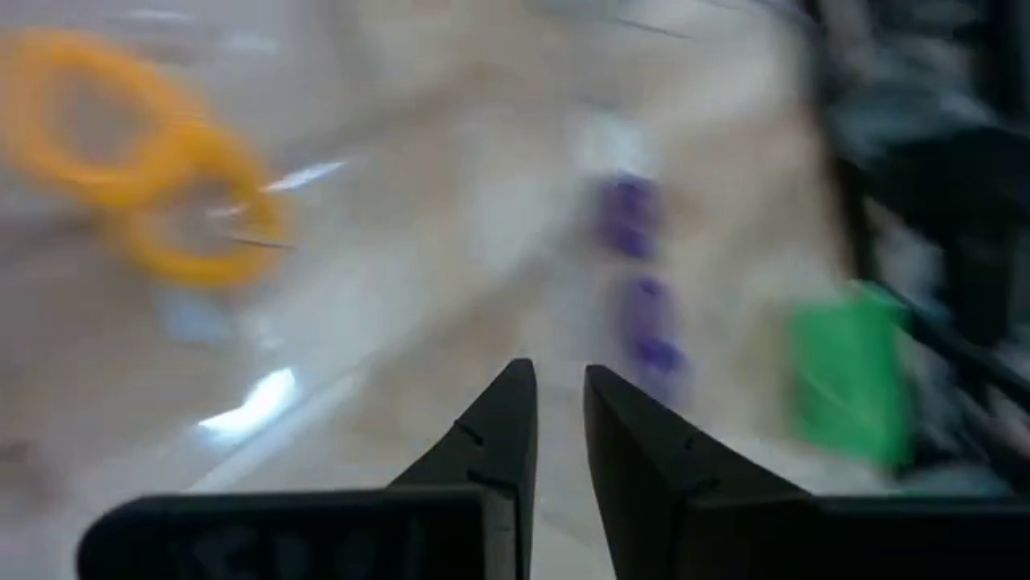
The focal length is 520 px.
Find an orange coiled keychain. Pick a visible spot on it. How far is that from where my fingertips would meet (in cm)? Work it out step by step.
Where the fingertips would meet: at (567, 386), depth: about 11.0 cm
Orange coiled keychain: at (187, 147), depth: about 17.5 cm
Ahead = object depth - fingertip depth = 17.5 - 11.0 = 6.5 cm
Right of the fingertips: about -12.3 cm
Down from the fingertips: about -6.9 cm
Distance = sqrt(ahead^2 + right^2 + down^2) = sqrt(6.5^2 + (-12.3)^2 + (-6.9)^2) = 15.5 cm
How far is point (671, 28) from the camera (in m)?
0.346
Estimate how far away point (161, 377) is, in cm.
16.8
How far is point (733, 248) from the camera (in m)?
0.380
